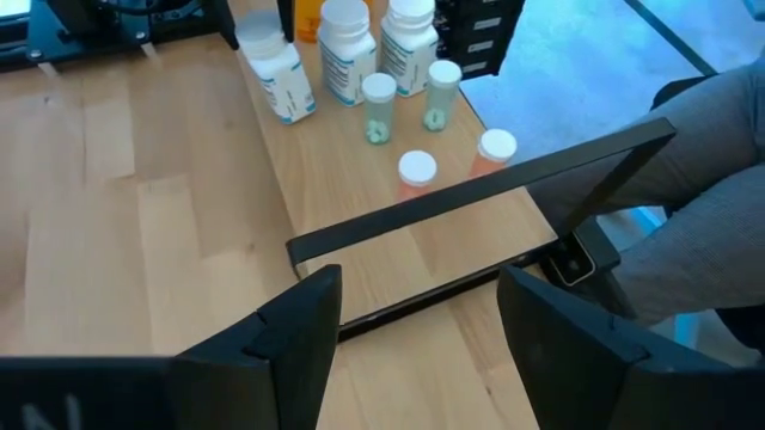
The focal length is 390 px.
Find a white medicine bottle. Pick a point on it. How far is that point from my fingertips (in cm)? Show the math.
Where the fingertips would meet: at (421, 286), depth ~ 11.0 cm
White medicine bottle: at (410, 36), depth ~ 32.7 cm
Ahead = object depth - fingertip depth = 32.7 - 11.0 = 21.7 cm
Right of the fingertips ~ 1.1 cm
Down from the fingertips ~ -17.4 cm
Distance = sqrt(ahead**2 + right**2 + down**2) = sqrt(21.7**2 + 1.1**2 + (-17.4)**2) = 27.8 cm
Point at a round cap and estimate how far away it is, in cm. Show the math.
Position in the image: (378, 85)
Edge pixels: (362, 87), (396, 87)
Size in the image = 396 - 362 = 34 px
Actual size ~ 2.6 cm
Distance from the camera = focal length * actual size / size in the image = 390 * 2.6 / 34 = 29.8 cm
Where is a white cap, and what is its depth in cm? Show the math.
Position in the image: (418, 167)
Edge pixels: (398, 168), (436, 168)
Size in the image = 436 - 398 = 38 px
Actual size ~ 2.6 cm
Distance from the camera = focal length * actual size / size in the image = 390 * 2.6 / 38 = 26.7 cm
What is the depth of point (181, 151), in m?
0.397
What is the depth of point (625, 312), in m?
0.294
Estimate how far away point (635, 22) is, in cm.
181.7
